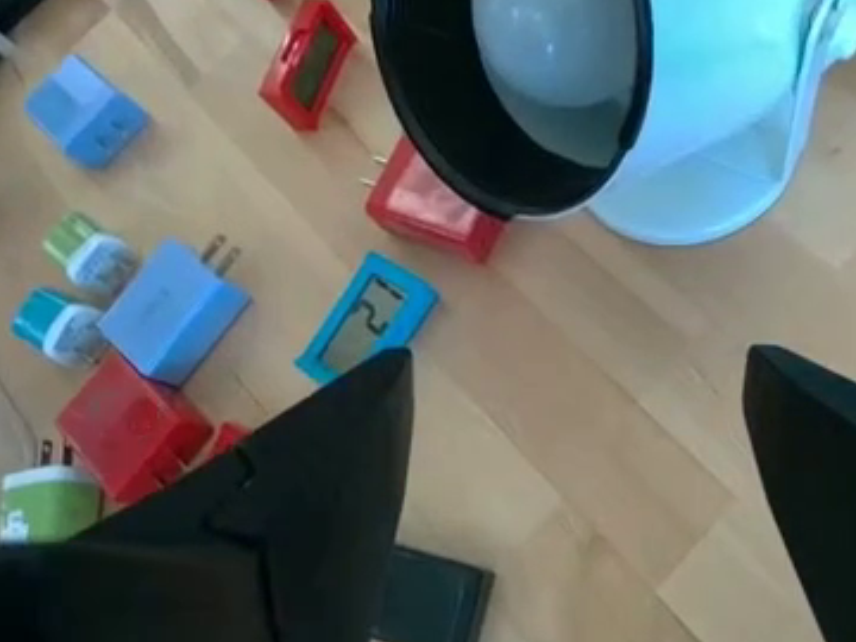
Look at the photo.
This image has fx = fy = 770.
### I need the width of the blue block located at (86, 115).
0.060 m

